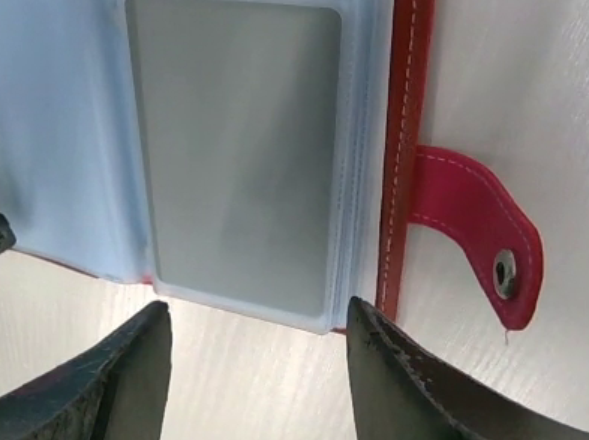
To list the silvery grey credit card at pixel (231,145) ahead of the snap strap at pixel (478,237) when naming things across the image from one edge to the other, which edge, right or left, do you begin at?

left

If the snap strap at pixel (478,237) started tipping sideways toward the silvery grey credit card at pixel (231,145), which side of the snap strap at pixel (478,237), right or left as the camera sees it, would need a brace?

left

